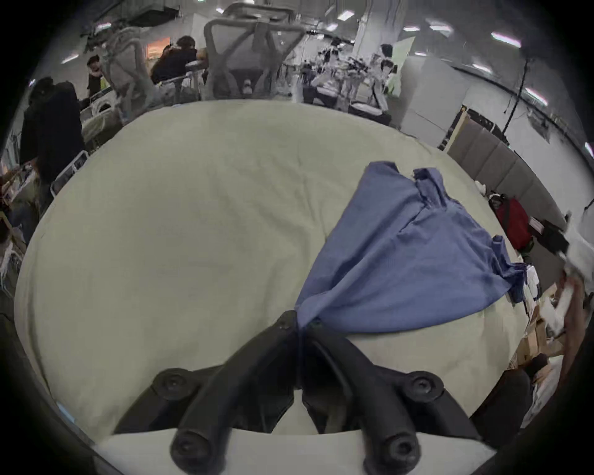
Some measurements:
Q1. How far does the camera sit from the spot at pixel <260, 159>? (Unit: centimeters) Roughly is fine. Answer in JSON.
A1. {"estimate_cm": 32}

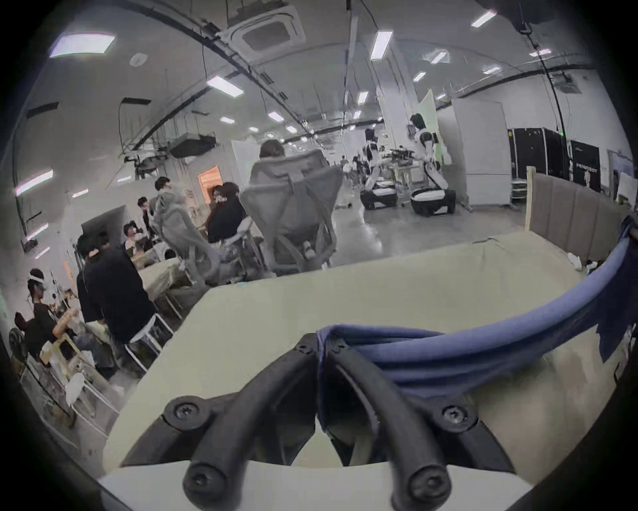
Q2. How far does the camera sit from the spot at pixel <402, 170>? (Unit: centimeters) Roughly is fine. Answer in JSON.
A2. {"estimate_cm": 306}

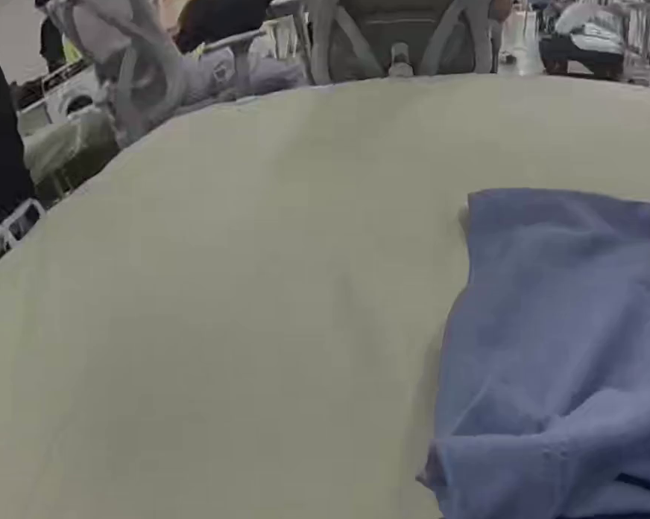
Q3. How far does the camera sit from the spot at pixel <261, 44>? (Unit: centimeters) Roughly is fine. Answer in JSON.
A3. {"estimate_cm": 138}

